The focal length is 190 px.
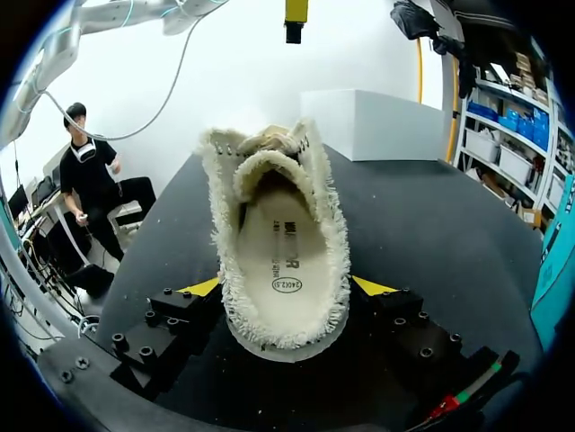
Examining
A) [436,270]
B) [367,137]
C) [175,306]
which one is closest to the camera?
[175,306]

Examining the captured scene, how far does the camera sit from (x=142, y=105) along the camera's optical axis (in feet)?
3.226

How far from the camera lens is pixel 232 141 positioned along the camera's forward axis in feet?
0.473

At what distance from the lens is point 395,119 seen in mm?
307

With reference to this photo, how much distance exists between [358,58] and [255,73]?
32.64 inches

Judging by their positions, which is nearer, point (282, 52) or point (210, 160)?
point (210, 160)

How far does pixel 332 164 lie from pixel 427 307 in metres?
0.284

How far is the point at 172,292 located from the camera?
7.7 centimetres

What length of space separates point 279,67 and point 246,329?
1.485 meters

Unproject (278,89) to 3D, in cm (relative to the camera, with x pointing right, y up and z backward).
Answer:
(-7.7, 90.2, -116.9)

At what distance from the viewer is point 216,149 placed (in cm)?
12.0

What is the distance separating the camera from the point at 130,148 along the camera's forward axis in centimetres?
115.7

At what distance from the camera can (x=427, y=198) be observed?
228 millimetres

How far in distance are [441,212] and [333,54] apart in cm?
147.4

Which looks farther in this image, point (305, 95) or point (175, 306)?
point (305, 95)

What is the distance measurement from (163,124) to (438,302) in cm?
169.9

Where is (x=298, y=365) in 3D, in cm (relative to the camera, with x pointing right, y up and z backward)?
(0.6, -8.7, -8.4)

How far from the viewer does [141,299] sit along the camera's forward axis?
113 mm

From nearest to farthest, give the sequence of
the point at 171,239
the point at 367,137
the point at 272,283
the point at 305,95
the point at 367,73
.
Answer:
the point at 272,283 < the point at 171,239 < the point at 367,137 < the point at 305,95 < the point at 367,73

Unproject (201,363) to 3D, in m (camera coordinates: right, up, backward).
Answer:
(-0.053, -0.092, -0.081)

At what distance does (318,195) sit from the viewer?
108 mm

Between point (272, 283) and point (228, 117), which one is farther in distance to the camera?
point (228, 117)

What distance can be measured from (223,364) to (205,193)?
23.2 cm
